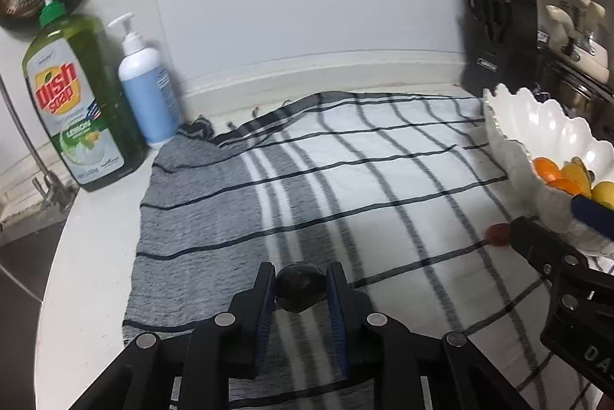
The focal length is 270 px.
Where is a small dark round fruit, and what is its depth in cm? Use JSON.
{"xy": [299, 290], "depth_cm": 11.8}
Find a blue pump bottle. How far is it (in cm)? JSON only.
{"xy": [145, 91], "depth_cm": 25.5}
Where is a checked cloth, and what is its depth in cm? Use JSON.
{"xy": [368, 186], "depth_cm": 23.9}
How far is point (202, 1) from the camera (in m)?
0.255
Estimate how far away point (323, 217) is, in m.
0.218
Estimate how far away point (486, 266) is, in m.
0.168
